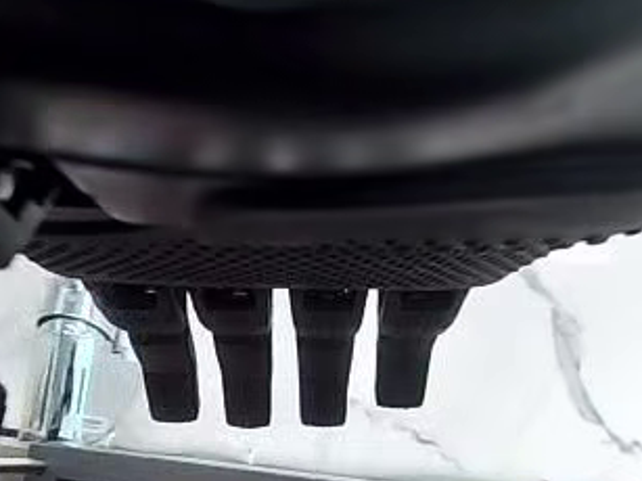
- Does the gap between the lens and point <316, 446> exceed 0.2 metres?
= yes
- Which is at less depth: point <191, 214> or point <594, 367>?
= point <191, 214>
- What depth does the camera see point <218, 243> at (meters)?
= 0.07
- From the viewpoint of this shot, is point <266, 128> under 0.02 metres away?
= no
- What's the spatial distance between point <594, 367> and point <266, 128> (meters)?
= 0.41
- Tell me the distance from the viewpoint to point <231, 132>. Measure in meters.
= 0.06
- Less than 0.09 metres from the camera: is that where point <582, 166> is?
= yes
